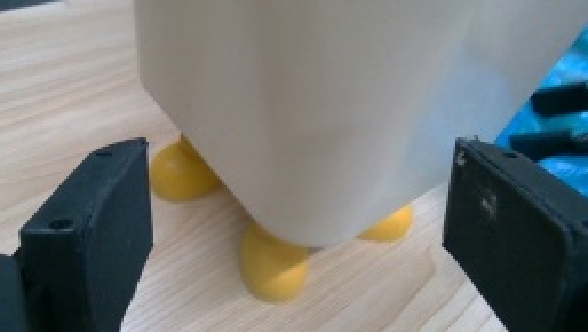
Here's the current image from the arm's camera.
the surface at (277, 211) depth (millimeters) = 180
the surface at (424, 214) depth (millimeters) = 313
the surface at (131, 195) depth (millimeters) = 90
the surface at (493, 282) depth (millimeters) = 91
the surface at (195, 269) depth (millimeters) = 251
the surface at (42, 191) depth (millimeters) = 261
